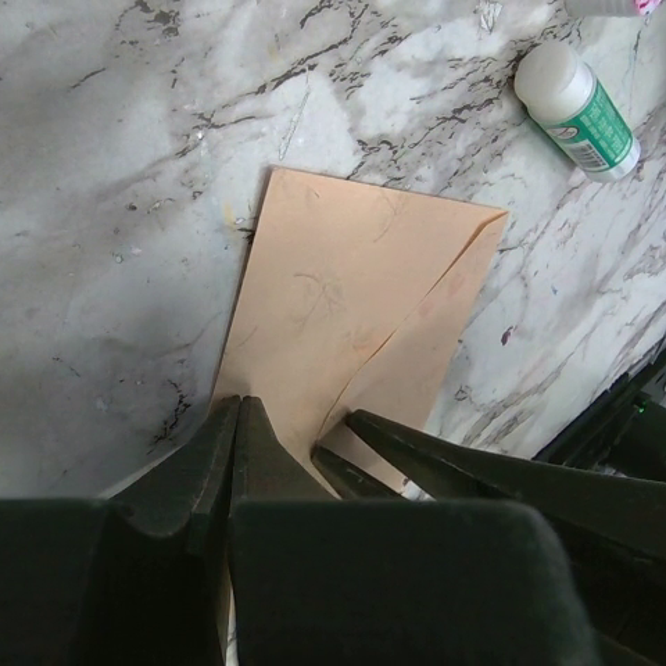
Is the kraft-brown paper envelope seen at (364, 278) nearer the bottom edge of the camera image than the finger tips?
No.
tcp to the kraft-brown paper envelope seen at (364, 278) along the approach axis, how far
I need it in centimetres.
I'd say 3.8 centimetres.
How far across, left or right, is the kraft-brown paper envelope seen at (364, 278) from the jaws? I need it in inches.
My estimate is 1.5 inches to the right.
